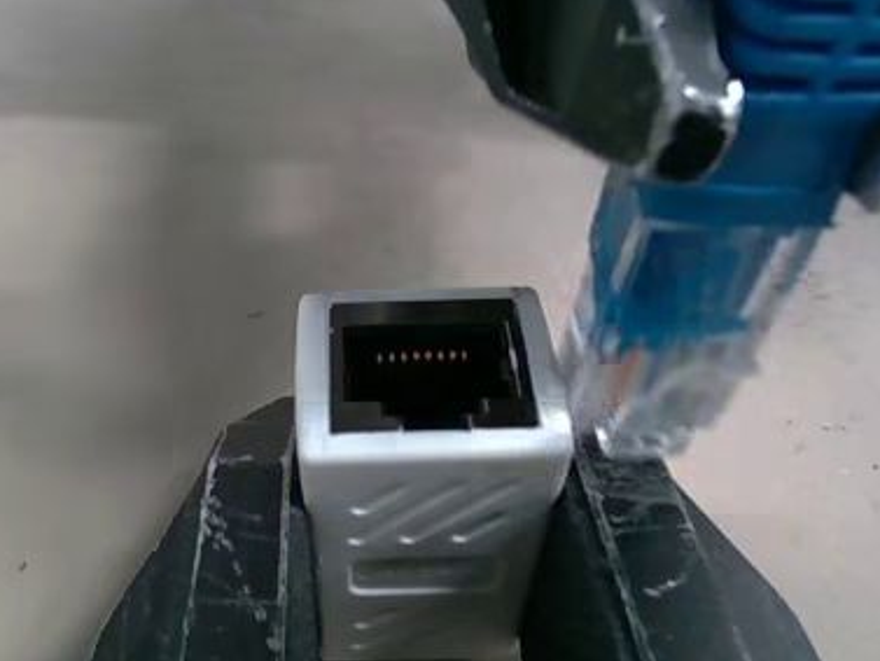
* **the white coupler max extent:** 0.035 meters.
* **breadth of the white coupler:** 0.021 meters.
